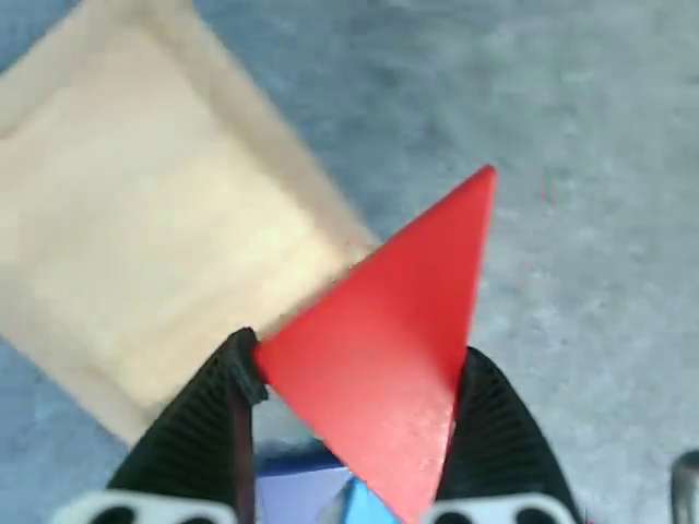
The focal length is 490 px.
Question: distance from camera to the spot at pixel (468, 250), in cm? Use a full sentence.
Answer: The spot at pixel (468, 250) has a depth from the camera of 10.4 centimeters.

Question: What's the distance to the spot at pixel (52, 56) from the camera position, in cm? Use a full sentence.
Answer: Relative to the camera, the spot at pixel (52, 56) sits at a depth of 14.7 centimeters.

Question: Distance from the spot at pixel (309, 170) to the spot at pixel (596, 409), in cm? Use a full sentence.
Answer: As the crow flies, the spot at pixel (596, 409) to the spot at pixel (309, 170) is 14.7 centimeters.

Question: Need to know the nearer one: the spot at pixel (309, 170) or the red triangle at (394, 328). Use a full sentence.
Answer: Of the red triangle at (394, 328) and the spot at pixel (309, 170), the one nearer the lens is the red triangle at (394, 328).

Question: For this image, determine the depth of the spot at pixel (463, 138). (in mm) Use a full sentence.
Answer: In this image, the depth of the spot at pixel (463, 138) is roughly 164 millimeters.

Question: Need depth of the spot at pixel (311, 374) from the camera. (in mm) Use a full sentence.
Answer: From the lens, the spot at pixel (311, 374) is about 110 millimeters away.

